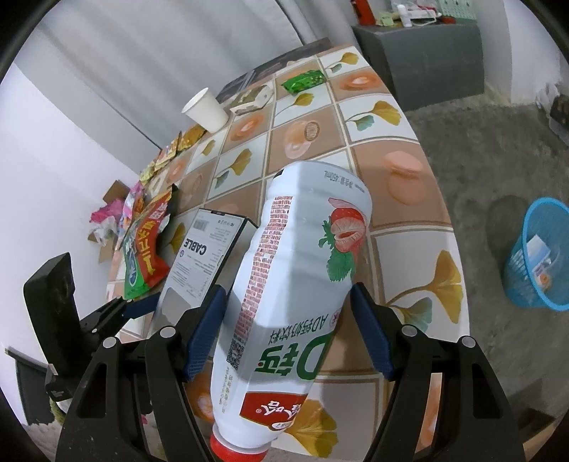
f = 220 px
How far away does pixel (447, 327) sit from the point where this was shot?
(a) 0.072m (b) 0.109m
b

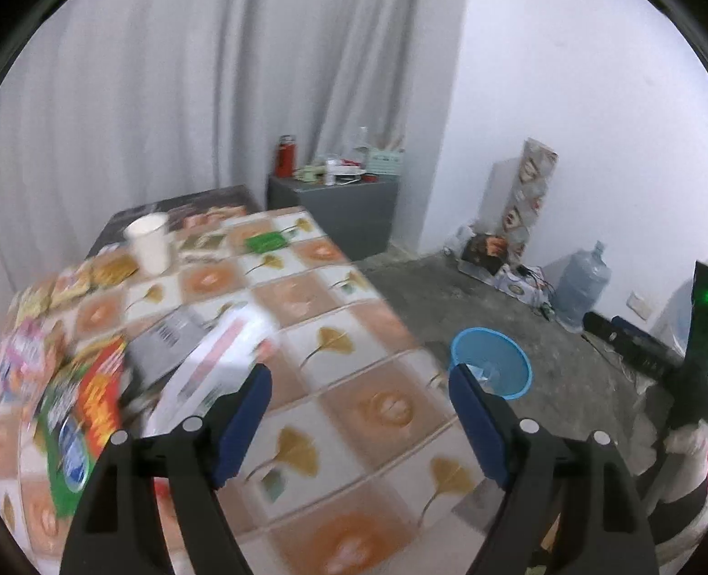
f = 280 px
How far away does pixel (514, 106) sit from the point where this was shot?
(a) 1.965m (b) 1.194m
b

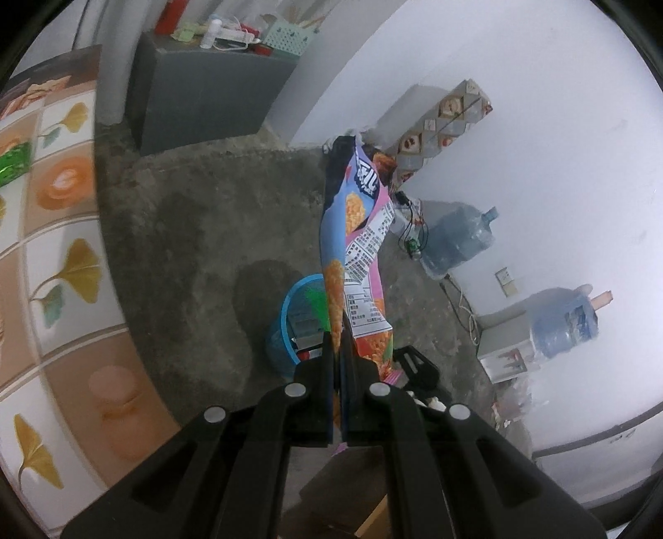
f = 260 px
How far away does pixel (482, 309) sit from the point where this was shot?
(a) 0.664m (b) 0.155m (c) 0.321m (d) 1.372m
d

